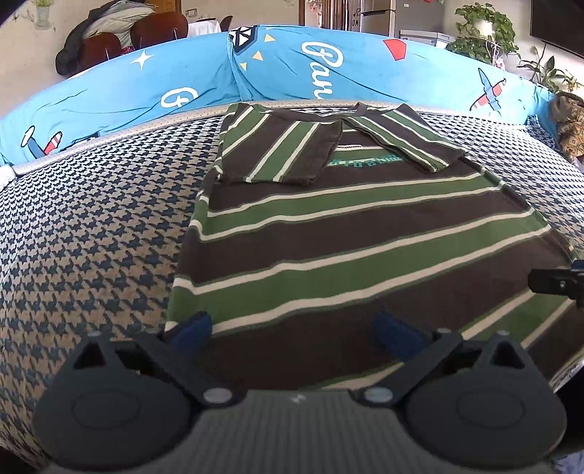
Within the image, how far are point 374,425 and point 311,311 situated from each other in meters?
0.109

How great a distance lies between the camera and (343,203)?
0.239m

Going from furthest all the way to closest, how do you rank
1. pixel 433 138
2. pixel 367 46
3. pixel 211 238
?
1. pixel 367 46
2. pixel 433 138
3. pixel 211 238

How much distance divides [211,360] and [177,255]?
9.8 centimetres

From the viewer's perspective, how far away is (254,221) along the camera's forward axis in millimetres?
220

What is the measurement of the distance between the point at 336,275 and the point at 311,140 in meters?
0.218

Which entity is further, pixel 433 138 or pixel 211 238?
pixel 433 138

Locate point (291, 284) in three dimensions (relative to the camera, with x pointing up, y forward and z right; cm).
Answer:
(-2.1, 17.2, -0.4)

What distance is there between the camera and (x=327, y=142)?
1.065 feet

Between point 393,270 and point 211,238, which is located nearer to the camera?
point 393,270

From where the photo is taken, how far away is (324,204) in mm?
238

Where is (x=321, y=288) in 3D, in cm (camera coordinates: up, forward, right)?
(-2.3, 17.0, 1.5)

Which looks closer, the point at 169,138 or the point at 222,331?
the point at 222,331

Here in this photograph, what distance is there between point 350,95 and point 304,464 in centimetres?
58.1

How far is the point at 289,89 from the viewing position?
0.460 metres

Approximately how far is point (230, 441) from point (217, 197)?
23.1 cm

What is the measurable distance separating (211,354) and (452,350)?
0.117 meters

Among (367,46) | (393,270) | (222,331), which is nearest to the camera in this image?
(222,331)

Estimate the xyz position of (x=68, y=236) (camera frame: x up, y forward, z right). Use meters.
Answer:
(0.016, 0.216, -0.249)

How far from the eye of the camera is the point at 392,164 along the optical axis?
0.987ft

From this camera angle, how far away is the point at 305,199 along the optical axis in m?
0.243

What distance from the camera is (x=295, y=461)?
39 millimetres

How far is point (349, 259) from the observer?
7.42 inches
